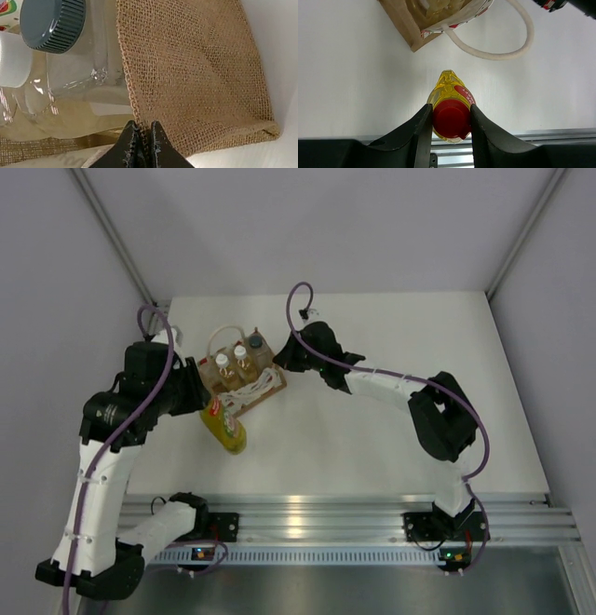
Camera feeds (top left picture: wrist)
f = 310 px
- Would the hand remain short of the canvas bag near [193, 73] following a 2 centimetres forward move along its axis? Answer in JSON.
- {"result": true}
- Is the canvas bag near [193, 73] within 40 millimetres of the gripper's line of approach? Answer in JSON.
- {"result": true}
